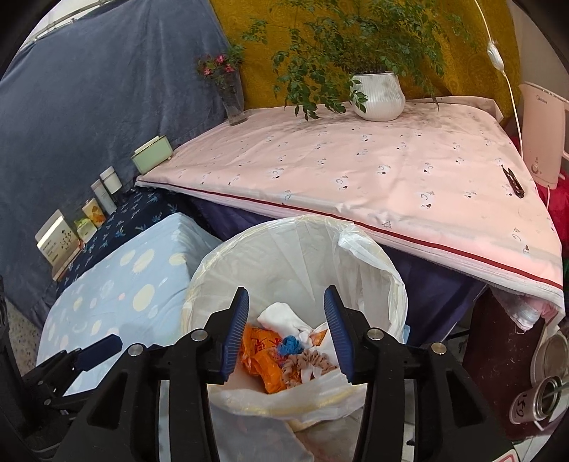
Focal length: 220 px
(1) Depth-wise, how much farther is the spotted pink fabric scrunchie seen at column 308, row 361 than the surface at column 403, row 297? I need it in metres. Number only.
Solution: 0.108
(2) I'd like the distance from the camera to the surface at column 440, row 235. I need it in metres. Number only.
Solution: 0.191
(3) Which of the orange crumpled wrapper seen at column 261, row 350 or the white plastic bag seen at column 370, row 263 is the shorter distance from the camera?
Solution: white plastic bag
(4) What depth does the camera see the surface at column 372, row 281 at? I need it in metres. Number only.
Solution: 0.233
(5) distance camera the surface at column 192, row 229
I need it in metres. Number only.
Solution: 0.476
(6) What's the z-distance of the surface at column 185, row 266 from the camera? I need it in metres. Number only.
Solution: 0.337
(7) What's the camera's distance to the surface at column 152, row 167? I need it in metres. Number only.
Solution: 0.827
